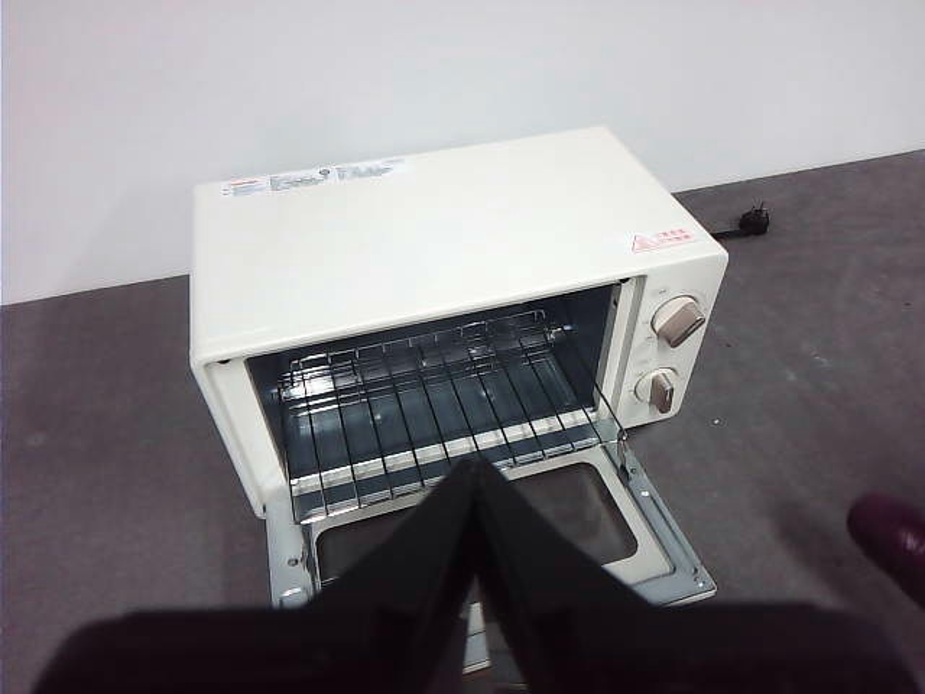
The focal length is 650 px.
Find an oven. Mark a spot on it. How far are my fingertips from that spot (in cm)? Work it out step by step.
Where the fingertips would meet: at (478, 505), depth ≈ 12.3 cm
Oven: at (402, 317), depth ≈ 40.4 cm
Ahead = object depth - fingertip depth = 40.4 - 12.3 = 28.1 cm
Right of the fingertips ≈ -4.5 cm
Down from the fingertips ≈ -4.9 cm
Total distance = sqrt(ahead^2 + right^2 + down^2) = sqrt(28.1^2 + (-4.5)^2 + (-4.9)^2) = 28.9 cm
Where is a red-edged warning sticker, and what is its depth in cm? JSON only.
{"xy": [672, 237], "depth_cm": 46.1}
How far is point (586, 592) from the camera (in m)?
0.080
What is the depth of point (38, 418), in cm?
62.3
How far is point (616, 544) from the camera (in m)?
0.516
